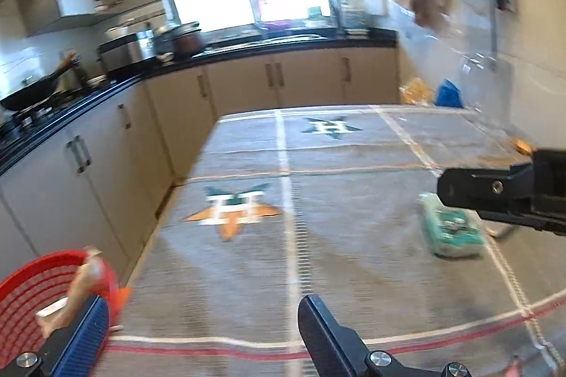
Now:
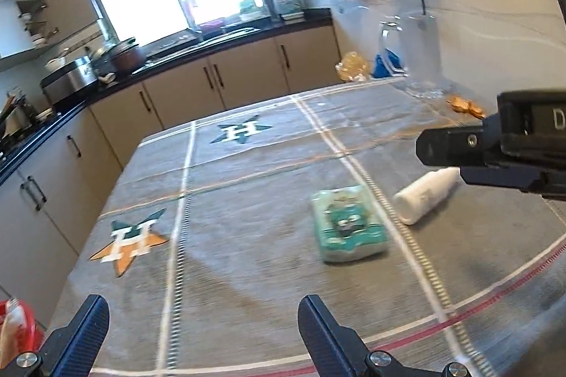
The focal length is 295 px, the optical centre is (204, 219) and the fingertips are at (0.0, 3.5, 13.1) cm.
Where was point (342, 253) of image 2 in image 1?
[452, 248]
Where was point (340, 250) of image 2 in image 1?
[451, 245]
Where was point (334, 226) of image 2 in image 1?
[443, 224]
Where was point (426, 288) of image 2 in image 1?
[511, 288]
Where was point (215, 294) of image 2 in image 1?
[343, 270]
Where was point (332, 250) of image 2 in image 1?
[445, 244]
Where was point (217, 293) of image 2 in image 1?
[345, 269]
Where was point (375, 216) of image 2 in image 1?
[473, 222]
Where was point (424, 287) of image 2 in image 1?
[509, 287]
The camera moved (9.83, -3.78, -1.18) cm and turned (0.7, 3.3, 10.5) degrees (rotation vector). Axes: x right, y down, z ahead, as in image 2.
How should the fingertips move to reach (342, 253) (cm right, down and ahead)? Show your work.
Same point in image 1: (452, 248)
Lens distortion: too large to triangulate
Estimated depth ≈ 21.1 cm
Right of the camera ≈ 10.7 cm
Down from the camera ≈ 2.7 cm
From the fingertips = (right, down, depth) - fingertips = (10.7, 2.7, 21.1) - (0.0, 3.5, 13.1) = (10.7, -0.8, 8.0) cm
Between the fingers? no
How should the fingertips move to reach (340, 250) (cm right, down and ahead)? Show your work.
Same point in image 1: (451, 245)
Lens distortion: too large to triangulate
Estimated depth ≈ 21.0 cm
Right of the camera ≈ 10.5 cm
Down from the camera ≈ 2.4 cm
From the fingertips = (right, down, depth) - fingertips = (10.5, 2.4, 21.0) - (0.0, 3.5, 13.1) = (10.5, -1.1, 7.9) cm
Between the fingers? no
